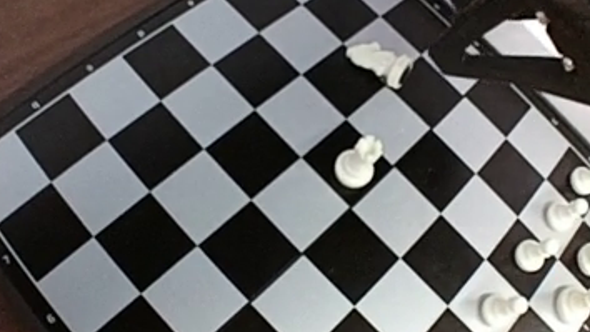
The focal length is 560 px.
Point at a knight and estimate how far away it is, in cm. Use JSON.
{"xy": [382, 65], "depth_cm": 28.8}
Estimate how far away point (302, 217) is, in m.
0.246
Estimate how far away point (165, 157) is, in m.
0.244
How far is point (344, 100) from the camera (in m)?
0.277
